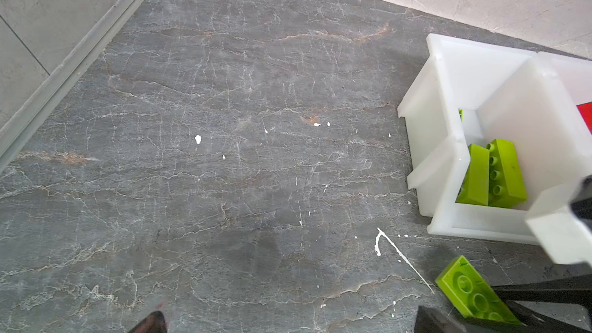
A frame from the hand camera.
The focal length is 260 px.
Question: Check the distance from my fingertips to the green lego at (x=472, y=296).
[A] 185 millimetres
[B] 399 millimetres
[C] 861 millimetres
Answer: [A]

Question: From the tips of the fingers, how far is it to the green brick at (x=475, y=188)?
[A] 228 millimetres
[B] 127 millimetres
Answer: [A]

